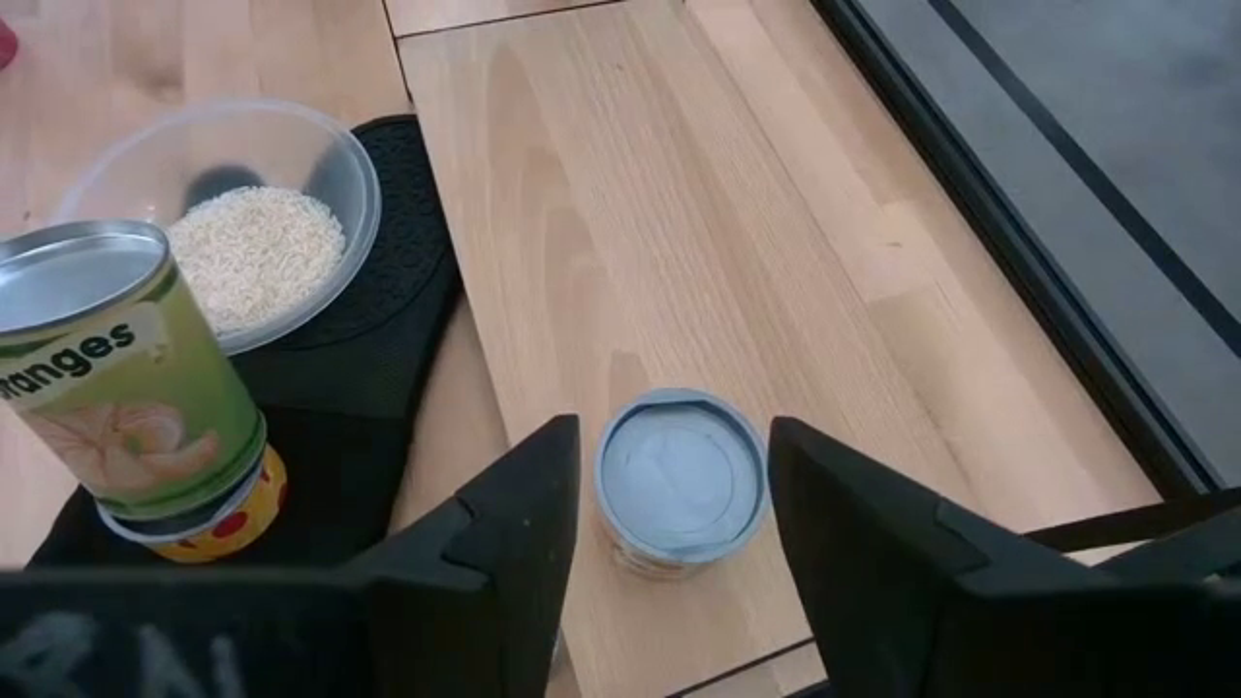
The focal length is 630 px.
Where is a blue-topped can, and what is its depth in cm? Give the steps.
Location: (677, 475)
Edges: (674, 389), (689, 573)
Size in the image = sqrt((689 - 674)^2 + (573 - 389)^2) = 185 px
Actual size: about 6.6 cm
Distance = focal length * actual size / size in the image = 630 * 6.6 / 185 = 22.5 cm
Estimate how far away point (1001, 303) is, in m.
0.40
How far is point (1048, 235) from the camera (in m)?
1.56
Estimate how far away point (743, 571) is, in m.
0.27
